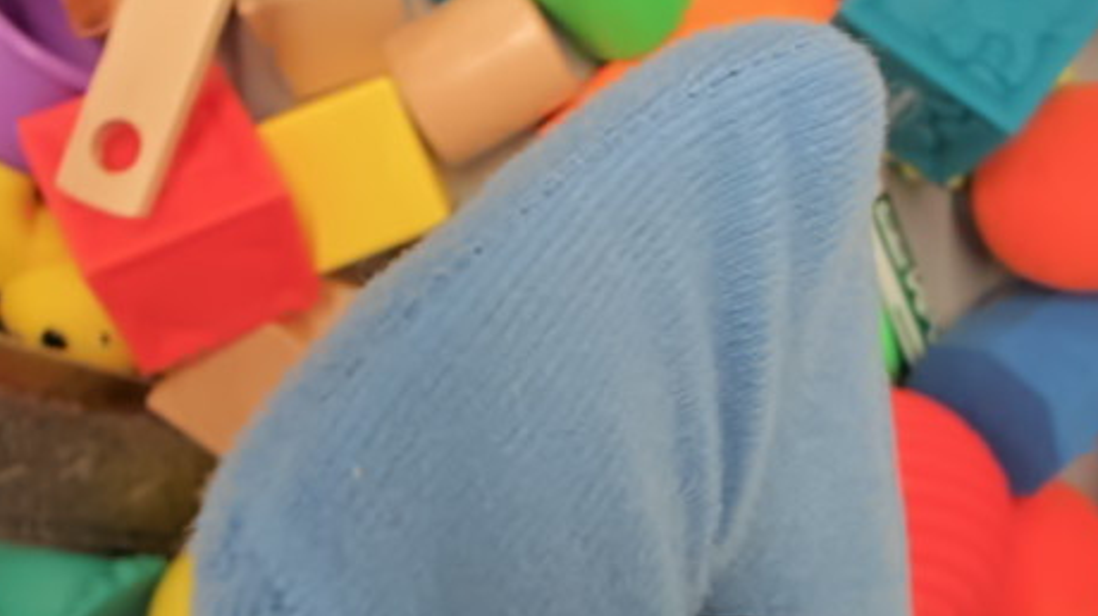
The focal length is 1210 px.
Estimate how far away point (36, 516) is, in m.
0.358
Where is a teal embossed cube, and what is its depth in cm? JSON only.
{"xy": [984, 1], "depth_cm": 30.3}
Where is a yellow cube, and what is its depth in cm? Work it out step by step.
Pixel: (352, 168)
Edges: (325, 97), (389, 246)
Size in the image = √((389 - 325)² + (246 - 97)²) = 162 px
Actual size ≈ 4.6 cm
Depth = focal length · actual size / size in the image = 1210 · 4.6 / 162 = 34.4 cm
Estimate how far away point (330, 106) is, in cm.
34.1
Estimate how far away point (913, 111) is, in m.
0.321
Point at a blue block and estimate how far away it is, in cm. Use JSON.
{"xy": [1044, 380], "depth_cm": 34.8}
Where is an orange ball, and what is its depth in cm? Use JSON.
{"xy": [1087, 187], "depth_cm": 33.0}
